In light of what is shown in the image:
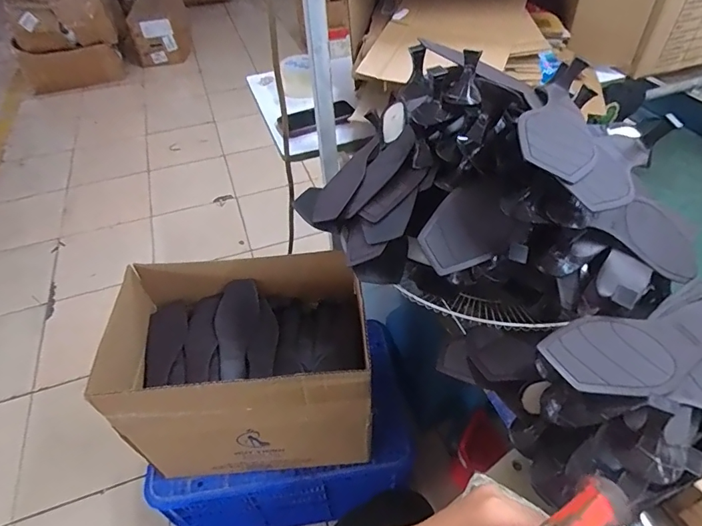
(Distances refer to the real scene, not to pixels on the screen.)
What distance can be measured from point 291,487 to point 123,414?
1.380 feet

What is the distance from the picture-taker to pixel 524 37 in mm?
867

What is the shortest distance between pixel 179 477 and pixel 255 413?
0.324 m

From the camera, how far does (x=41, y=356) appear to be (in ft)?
5.045

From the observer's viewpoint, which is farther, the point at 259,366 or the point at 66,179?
the point at 66,179

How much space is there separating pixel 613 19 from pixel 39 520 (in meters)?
1.879

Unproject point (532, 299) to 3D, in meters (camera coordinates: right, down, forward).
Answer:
(0.223, 0.045, 0.535)

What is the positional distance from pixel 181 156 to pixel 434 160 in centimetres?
211.3

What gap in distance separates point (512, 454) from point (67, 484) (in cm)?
125.4

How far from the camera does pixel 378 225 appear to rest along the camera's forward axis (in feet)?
1.779

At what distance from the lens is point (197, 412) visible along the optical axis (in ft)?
2.380

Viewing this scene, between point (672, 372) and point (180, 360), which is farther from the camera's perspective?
point (180, 360)

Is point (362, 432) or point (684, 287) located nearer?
point (684, 287)

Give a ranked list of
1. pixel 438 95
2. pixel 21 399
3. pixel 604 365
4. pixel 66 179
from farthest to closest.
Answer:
pixel 66 179
pixel 21 399
pixel 438 95
pixel 604 365

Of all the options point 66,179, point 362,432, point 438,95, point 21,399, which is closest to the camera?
point 438,95

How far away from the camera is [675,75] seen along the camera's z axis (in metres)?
1.033

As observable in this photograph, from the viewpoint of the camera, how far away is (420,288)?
1.945ft

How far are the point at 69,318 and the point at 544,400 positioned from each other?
5.608ft

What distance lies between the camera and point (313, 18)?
666 millimetres

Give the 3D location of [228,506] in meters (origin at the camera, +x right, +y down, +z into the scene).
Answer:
(-0.269, 0.535, 0.952)

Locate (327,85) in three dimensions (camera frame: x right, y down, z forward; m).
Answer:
(-0.040, -0.306, 0.751)

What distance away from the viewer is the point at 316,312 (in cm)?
93.6

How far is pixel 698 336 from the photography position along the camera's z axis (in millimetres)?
427
